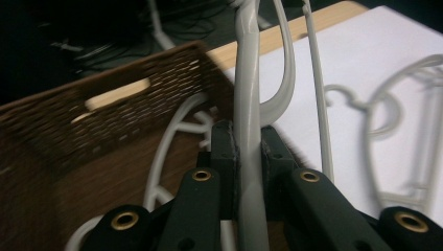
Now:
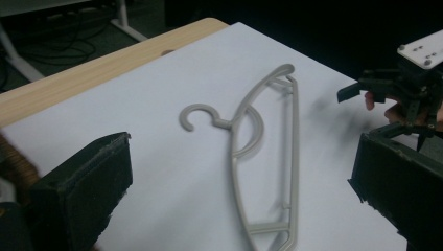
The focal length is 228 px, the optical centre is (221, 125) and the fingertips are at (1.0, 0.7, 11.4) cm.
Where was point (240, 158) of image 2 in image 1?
[375, 137]
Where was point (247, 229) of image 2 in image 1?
[378, 194]
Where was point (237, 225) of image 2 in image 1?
[369, 189]
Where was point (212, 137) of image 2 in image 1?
[348, 115]
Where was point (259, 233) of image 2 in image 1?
[390, 200]
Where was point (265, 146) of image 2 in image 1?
[402, 132]
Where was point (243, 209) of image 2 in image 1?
[376, 179]
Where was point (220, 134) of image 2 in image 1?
[356, 113]
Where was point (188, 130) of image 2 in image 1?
[327, 105]
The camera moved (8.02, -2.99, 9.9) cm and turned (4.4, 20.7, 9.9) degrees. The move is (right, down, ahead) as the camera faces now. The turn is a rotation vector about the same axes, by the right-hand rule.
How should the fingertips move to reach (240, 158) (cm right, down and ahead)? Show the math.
Same point in image 1: (375, 137)
Lens distortion: small
With the camera's turn undone = (375, 137) rotated by (-4.4, -20.7, -9.9) degrees = (277, 135)
Shift in x = 277 − 240 = 37 px
Pixels from centre = 277 − 221 = 56 px
Depth = (focal length × move right − pixels from centre × move ahead) ÷ shift = (228 × 8.02 − 56 × 9.9) ÷ 37 = (1828.56 − 554.4) ÷ 37 = 1274.16 ÷ 37 = 34.4 cm
Right of the camera = (x − centre x) × depth ÷ focal length = (240 − 221) × 34.4 ÷ 228 = 2.9 cm
Down from the camera = (y − centre y) × depth ÷ focal length = (158 − 125) × 34.4 ÷ 228 = 5.0 cm
From the fingertips = (right, down, depth) − fingertips = (2.9, 5.0, 34.4) − (1.0, 0.7, 11.4) = (1.9, 4.3, 23.0) cm
Between the fingers? no
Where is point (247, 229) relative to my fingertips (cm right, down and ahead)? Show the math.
Same point in image 1: (378, 194)
Lens distortion: small
With the camera's turn undone = (378, 194) rotated by (-4.4, -20.7, -9.9) degrees = (288, 183)
Shift in y = 183 − 229 = -46 px
Pixels from centre = 183 − 125 = 58 px
Depth = (focal length × move down − pixels from centre × move ahead) ÷ shift = (228 × (-2.99) − 58 × 9.9) ÷ (-46) = (-681.72 − 574.2) ÷ (-46) = -1255.92 ÷ (-46) = 27.3 cm
Right of the camera = (x − centre x) × depth ÷ focal length = (247 − 221) × 27.3 ÷ 228 = 3.1 cm
Down from the camera = (y − centre y) × depth ÷ focal length = (229 − 125) × 27.3 ÷ 228 = 12.5 cm
From the fingertips = (right, down, depth) − fingertips = (3.1, 12.5, 27.3) − (1.0, 0.7, 11.4) = (2.1, 11.8, 15.9) cm
Between the fingers? no
